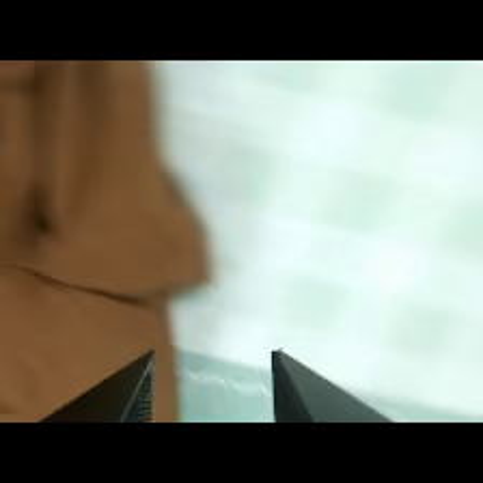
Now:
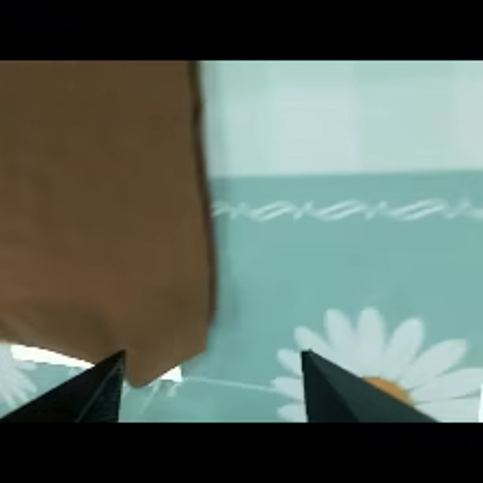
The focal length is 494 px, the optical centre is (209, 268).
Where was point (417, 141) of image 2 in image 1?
[416, 381]
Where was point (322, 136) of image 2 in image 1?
[360, 362]
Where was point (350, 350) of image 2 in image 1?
out of view
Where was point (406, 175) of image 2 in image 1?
[403, 398]
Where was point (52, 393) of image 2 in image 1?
on the gripper
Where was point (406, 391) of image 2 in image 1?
out of view
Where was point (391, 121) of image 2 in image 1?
[405, 367]
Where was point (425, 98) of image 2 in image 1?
[428, 361]
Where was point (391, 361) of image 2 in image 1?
out of view
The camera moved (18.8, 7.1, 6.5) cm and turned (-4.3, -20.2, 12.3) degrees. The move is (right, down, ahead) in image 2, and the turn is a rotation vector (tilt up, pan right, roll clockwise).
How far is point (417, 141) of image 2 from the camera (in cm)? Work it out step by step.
In image 1: (416, 381)
Lens distortion: small
With the camera's turn undone = (416, 381) rotated by (4.3, 20.2, -12.3) degrees = (685, 287)
Disparity in x = 685 - 417 = 268 px
Pixels from centre = 685 - 209 = 476 px
Depth = (focal length · move right - pixels from centre · move ahead) / disparity = (494 · 18.8 - 476 · 6.5) / 268 = (9287.2 - 3094) / 268 = 6193.2 / 268 = 23.1 cm
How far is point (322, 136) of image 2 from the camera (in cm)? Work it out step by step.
In image 1: (360, 362)
Lens distortion: small
With the camera's turn undone = (360, 362) rotated by (4.3, 20.2, -12.3) degrees = (597, 277)
Disparity in x = 597 - 322 = 275 px
Pixels from centre = 597 - 209 = 388 px
Depth = (focal length · move right - pixels from centre · move ahead) / disparity = (494 · 18.8 - 388 · 6.5) / 275 = (9287.2 - 2522) / 275 = 6765.2 / 275 = 24.6 cm
